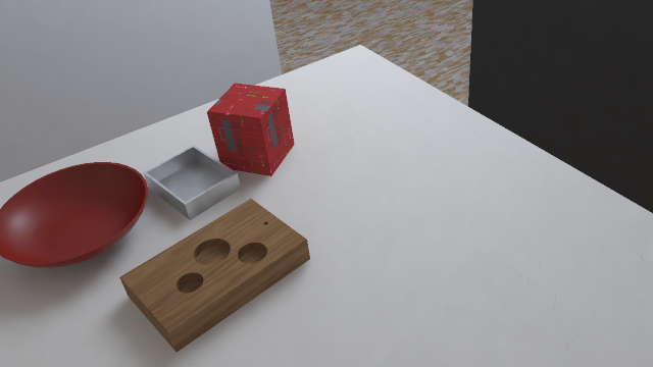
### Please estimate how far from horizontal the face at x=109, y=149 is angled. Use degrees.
0 deg

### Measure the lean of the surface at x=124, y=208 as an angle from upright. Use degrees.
61 deg

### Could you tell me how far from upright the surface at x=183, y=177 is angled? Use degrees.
90 deg

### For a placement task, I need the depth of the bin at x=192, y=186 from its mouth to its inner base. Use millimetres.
20 millimetres

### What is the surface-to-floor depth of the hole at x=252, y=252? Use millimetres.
10 millimetres

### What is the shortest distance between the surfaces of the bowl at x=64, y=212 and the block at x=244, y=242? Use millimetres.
43 millimetres

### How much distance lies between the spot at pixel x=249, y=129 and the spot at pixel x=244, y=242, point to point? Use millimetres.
148 millimetres

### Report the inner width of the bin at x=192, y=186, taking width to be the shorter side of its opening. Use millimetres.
65 millimetres

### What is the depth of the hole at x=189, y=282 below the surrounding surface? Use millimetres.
12 millimetres

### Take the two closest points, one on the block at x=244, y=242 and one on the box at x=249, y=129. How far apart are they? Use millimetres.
71 millimetres

